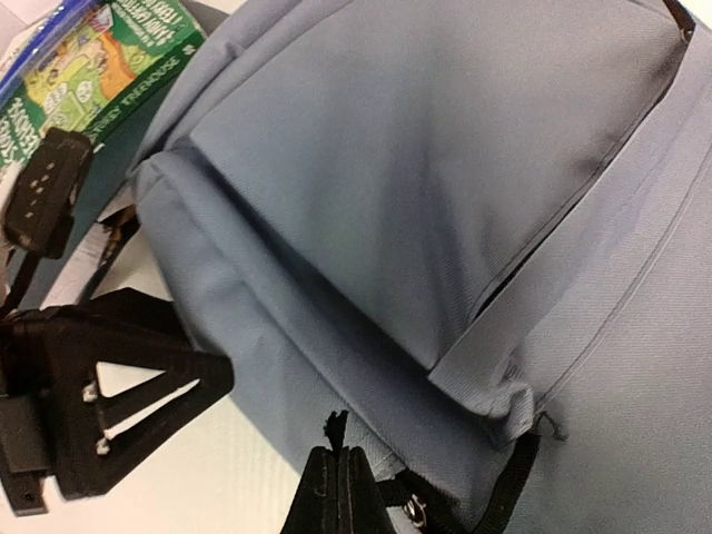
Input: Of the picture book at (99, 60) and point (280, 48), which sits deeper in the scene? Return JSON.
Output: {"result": "picture book at (99, 60)"}
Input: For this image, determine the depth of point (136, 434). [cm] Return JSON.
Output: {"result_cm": 12.6}
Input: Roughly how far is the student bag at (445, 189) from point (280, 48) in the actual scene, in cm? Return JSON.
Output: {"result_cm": 11.4}
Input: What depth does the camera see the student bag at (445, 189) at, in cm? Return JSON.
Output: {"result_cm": 16.0}
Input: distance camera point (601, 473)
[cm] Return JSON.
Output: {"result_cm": 14.7}
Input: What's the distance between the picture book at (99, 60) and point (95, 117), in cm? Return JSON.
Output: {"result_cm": 5.5}
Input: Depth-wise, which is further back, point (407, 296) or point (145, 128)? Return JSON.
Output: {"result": "point (145, 128)"}
